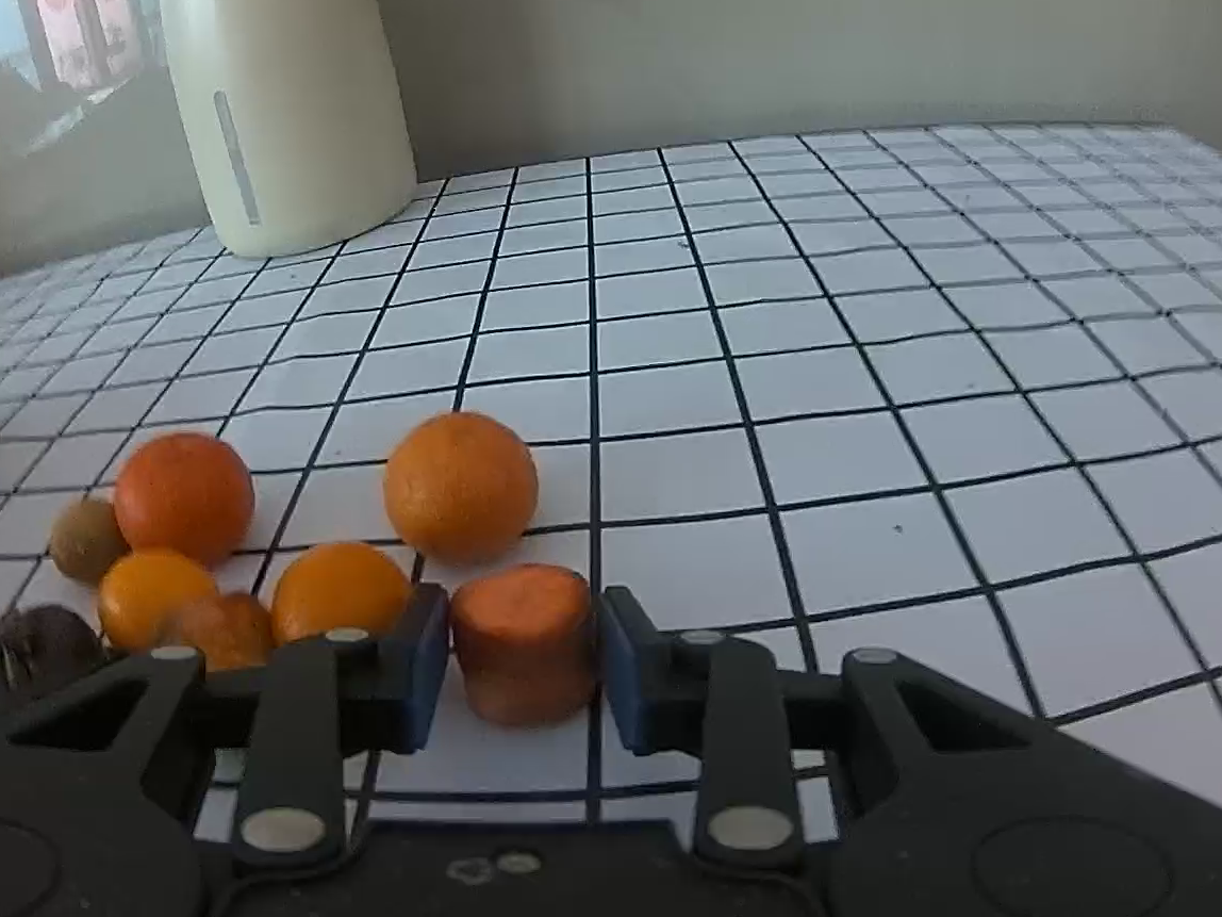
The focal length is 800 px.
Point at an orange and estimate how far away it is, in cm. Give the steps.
Location: (462, 484)
Edges: (405, 437), (518, 541)
Apparent size = sqrt((518 - 405)^2 + (541 - 437)^2) = 154 px
Actual size ≈ 3.9 cm
Distance = focal length * actual size / apparent size = 800 * 3.9 / 154 = 20.3 cm
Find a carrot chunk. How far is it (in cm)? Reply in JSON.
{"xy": [524, 636], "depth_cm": 13.6}
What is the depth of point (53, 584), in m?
0.226
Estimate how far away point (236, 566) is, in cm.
22.2
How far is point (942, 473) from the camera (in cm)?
20.0
